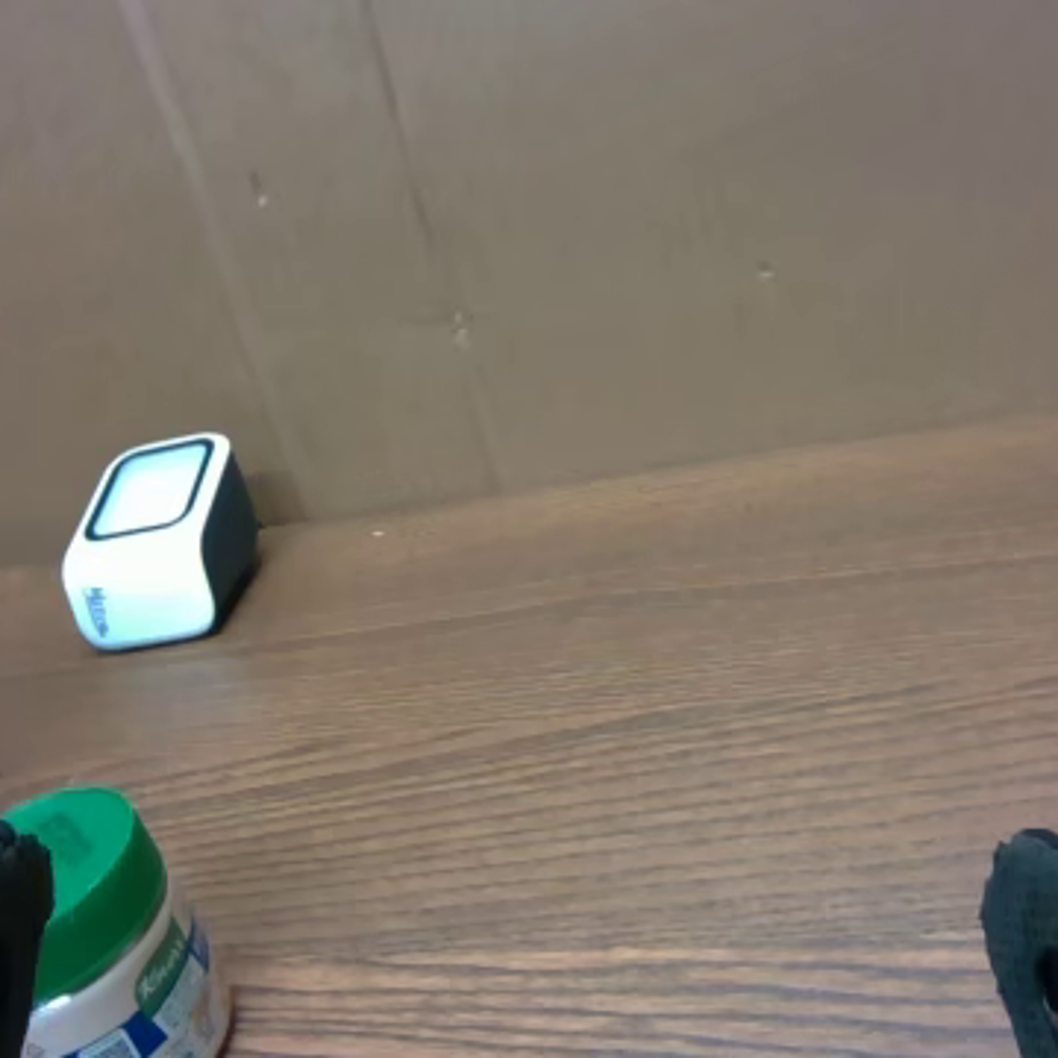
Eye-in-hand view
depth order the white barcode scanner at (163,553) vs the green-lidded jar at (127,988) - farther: the white barcode scanner
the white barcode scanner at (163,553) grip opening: 0.118 meters
